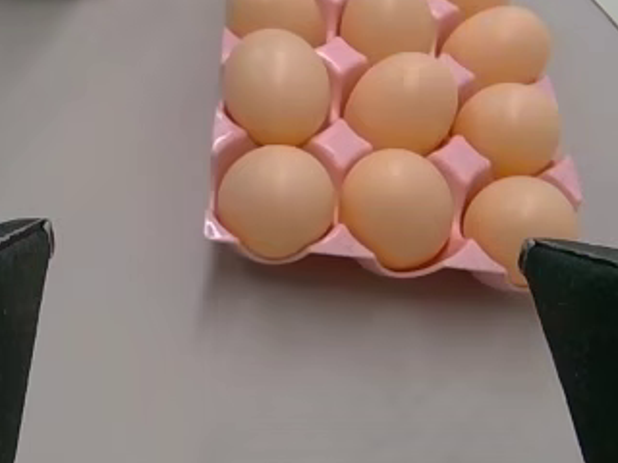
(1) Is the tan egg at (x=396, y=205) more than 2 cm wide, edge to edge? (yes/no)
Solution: Yes
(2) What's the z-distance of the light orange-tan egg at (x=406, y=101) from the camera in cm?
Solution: 28.0 cm
